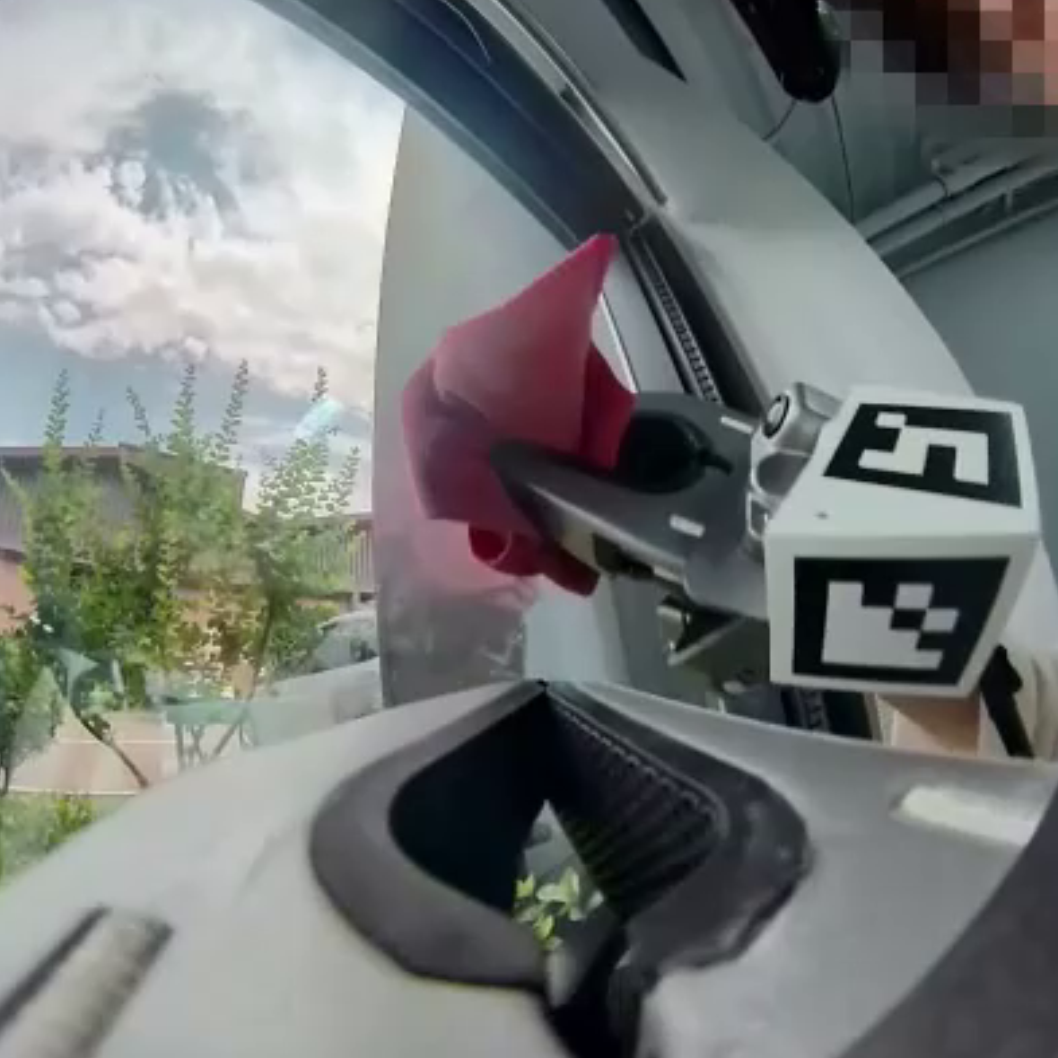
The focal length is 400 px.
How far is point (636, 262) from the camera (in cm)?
52.7
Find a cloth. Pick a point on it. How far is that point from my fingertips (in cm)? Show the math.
Where the fingertips would meet: at (563, 665), depth: about 11.0 cm
Cloth: at (523, 372), depth: about 13.3 cm
Forward = object depth - fingertip depth = 13.3 - 11.0 = 2.3 cm
Right of the fingertips: about -1.2 cm
Down from the fingertips: about -8.9 cm
Straight-line distance = sqrt(forward^2 + right^2 + down^2) = sqrt(2.3^2 + (-1.2)^2 + (-8.9)^2) = 9.3 cm
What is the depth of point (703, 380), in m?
0.436
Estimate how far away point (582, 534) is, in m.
0.141
